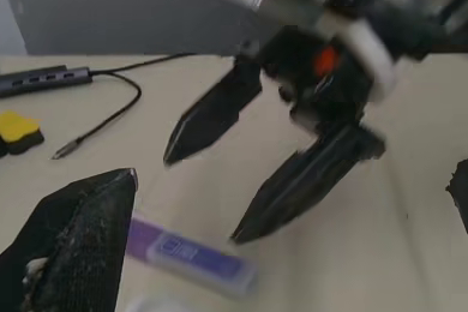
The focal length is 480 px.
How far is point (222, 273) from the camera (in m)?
0.31
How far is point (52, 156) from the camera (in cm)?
45.8
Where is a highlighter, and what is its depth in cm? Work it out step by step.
Pixel: (189, 256)
Edges: (182, 276), (196, 241)
Size in pixels = √((196 - 182)² + (276 - 241)²) = 38 px
Real size ≈ 2.7 cm
Depth = focal length · real size / size in pixels = 480 · 2.7 / 38 = 34.1 cm
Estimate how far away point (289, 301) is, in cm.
29.1
